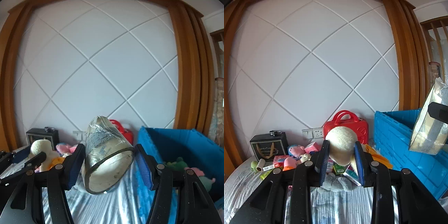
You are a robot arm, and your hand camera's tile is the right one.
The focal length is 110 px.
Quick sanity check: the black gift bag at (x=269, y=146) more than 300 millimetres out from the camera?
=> Yes.
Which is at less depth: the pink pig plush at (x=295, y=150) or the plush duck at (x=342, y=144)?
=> plush duck
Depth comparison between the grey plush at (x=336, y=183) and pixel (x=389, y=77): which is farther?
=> pixel (x=389, y=77)
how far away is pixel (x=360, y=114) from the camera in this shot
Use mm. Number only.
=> 817
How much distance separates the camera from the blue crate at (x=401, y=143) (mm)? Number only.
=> 330
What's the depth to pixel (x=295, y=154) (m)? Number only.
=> 0.559
